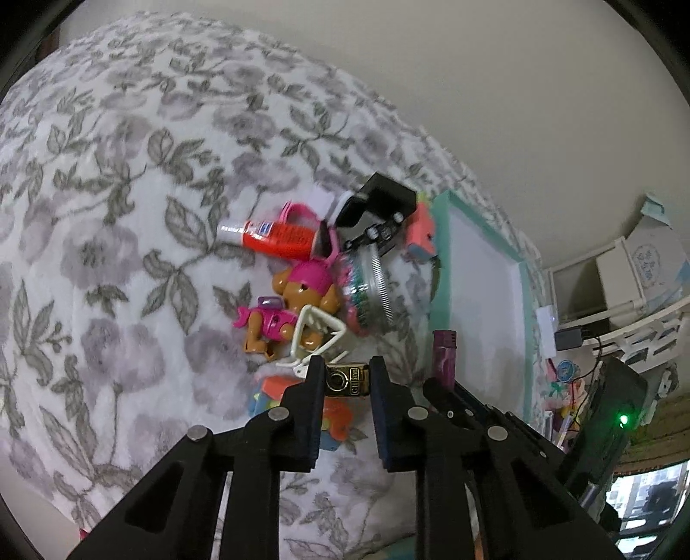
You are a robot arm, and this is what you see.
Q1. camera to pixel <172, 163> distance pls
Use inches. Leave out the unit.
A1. 7.0

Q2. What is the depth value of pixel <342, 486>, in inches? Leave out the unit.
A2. 7.0

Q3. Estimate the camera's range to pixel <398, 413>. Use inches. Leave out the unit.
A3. 3.2

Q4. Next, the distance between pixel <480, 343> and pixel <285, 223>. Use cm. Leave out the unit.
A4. 28.2

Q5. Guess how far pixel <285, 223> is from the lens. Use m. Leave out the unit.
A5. 0.187

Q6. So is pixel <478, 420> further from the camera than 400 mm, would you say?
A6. No

